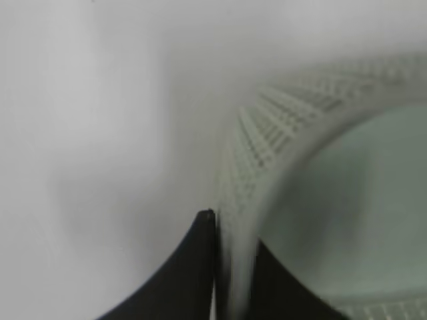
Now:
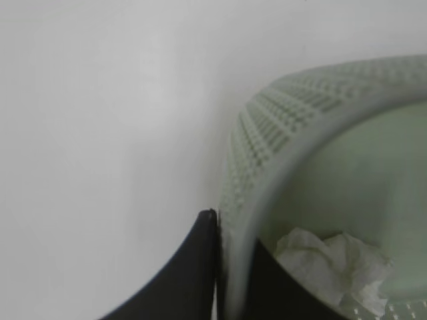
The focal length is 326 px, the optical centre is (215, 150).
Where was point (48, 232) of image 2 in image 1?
out of view
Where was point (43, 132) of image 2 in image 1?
out of view
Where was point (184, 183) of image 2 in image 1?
out of view
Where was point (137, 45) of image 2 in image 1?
out of view
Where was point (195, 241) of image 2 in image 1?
on the gripper
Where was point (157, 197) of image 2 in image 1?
out of view
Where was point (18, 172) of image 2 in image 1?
out of view
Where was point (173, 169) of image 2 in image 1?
out of view
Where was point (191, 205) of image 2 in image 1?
out of view
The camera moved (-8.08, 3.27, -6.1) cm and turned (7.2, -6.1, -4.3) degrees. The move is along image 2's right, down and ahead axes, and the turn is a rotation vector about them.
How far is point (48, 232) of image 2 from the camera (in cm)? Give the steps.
Same point in image 1: out of view, so can't triangulate
Depth by eye: about 20.1 cm
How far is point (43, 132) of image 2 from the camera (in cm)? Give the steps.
Same point in image 1: out of view, so can't triangulate
Depth by eye: about 18.6 cm
